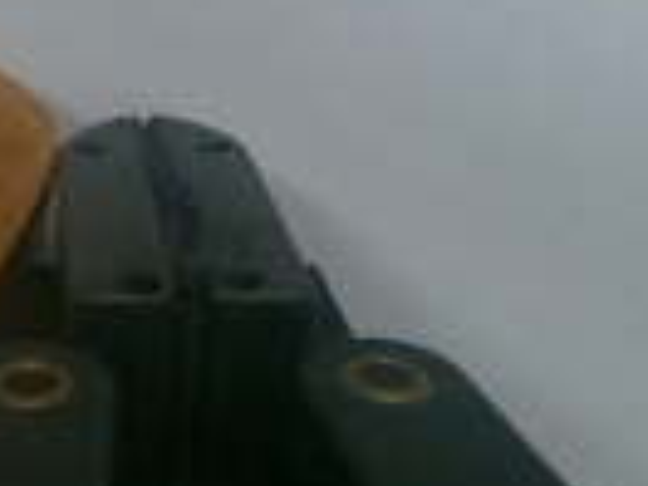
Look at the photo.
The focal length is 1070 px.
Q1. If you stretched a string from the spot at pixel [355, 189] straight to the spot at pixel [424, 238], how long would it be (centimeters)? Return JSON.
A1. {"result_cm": 0.9}

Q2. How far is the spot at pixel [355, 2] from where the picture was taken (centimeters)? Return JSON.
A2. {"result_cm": 12.9}

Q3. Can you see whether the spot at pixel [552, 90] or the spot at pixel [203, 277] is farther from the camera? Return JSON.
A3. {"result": "spot at pixel [552, 90]"}

